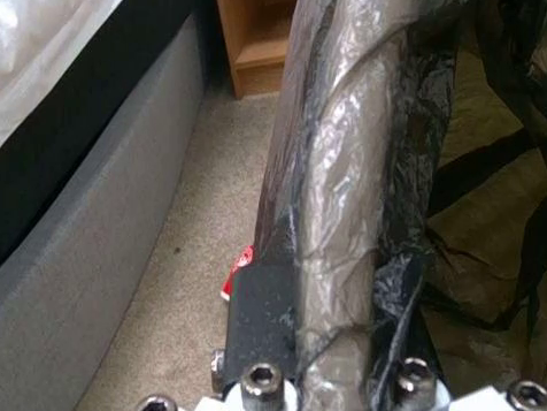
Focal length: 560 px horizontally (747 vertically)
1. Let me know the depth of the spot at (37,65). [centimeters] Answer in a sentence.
The camera sees the spot at (37,65) at a depth of 60.4 cm.
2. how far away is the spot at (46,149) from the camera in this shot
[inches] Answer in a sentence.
The camera sees the spot at (46,149) at a depth of 25.3 in.
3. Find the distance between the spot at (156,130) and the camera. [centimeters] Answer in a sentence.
From the lens, the spot at (156,130) is about 84.4 cm away.
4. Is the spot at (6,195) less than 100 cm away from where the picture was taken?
yes
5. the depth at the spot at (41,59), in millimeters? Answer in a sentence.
The camera is separated from the spot at (41,59) by 609 mm.
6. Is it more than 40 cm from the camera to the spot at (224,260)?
yes
